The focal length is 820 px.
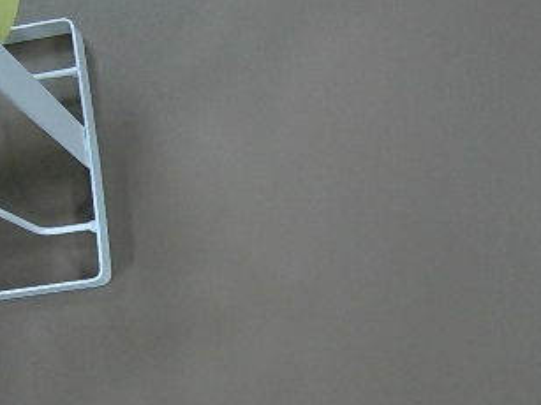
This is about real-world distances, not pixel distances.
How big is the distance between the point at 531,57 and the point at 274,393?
0.681 ft

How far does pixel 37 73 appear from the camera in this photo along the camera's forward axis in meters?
0.424

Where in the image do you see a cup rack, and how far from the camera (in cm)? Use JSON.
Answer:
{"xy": [101, 224], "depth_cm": 39.6}

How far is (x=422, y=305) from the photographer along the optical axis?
383mm

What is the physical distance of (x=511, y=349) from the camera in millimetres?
374

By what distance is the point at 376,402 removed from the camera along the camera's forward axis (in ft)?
1.228

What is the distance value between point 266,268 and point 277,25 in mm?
123

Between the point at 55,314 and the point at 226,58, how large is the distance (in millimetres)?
150

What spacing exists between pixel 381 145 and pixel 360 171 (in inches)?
0.66

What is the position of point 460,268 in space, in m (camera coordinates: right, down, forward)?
(0.091, 0.031, 0.385)

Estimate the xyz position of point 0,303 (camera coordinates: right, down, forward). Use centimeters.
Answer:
(-12.9, 4.9, 40.2)

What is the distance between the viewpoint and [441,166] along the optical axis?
39.7 centimetres

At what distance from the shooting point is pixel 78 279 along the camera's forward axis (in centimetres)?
40.0

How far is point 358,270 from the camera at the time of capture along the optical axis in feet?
1.277

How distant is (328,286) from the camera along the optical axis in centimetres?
38.9

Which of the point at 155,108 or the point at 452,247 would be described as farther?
the point at 155,108

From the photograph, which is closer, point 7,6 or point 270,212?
point 7,6

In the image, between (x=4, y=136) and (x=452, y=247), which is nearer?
(x=452, y=247)
